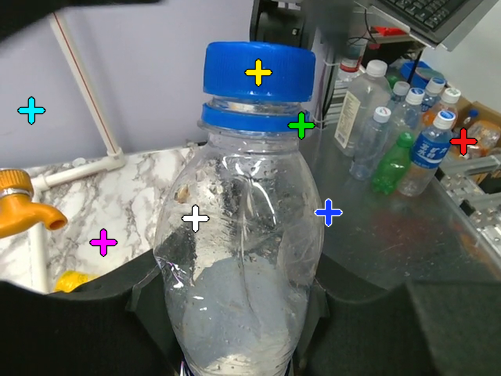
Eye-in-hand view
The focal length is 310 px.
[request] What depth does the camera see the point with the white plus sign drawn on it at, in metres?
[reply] Around 0.083 metres
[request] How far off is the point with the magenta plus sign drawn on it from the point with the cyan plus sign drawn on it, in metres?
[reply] Around 0.351 metres
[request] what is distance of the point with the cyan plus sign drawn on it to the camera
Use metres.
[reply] Around 0.682 metres
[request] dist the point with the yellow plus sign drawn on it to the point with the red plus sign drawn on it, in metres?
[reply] Around 1.420 metres
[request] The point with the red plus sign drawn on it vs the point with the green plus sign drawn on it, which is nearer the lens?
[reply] The point with the green plus sign drawn on it
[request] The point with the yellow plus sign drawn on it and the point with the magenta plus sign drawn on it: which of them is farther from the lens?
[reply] The point with the magenta plus sign drawn on it
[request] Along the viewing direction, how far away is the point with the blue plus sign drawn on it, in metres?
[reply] Around 0.680 metres
